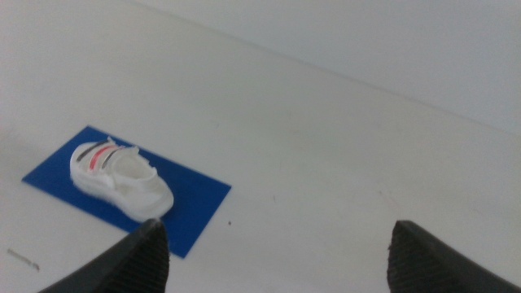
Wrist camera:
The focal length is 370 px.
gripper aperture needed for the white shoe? 5.8 cm
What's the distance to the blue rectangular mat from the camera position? 40.1 cm
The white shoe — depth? 35.4 cm
